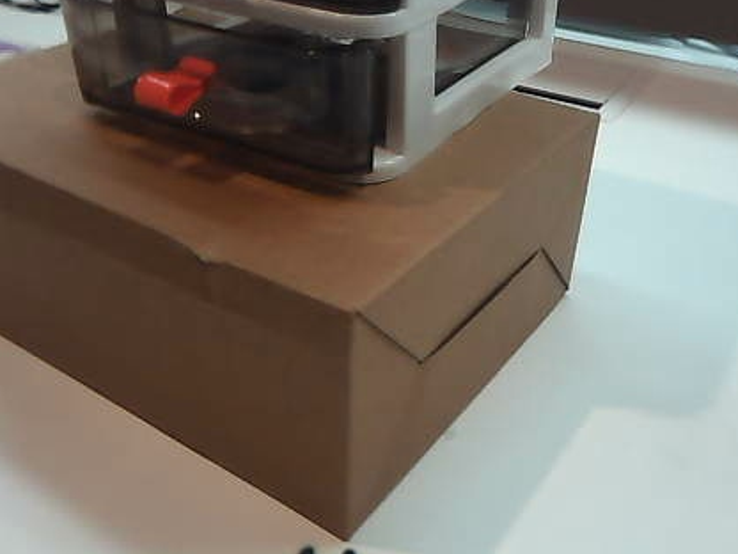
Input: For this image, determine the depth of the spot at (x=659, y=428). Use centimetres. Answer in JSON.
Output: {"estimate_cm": 30.4}
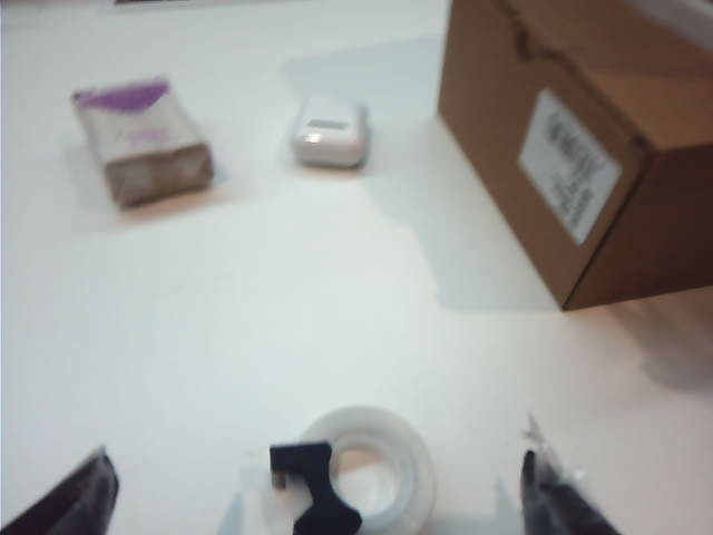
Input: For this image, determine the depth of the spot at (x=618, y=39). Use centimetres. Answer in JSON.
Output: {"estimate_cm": 22.4}
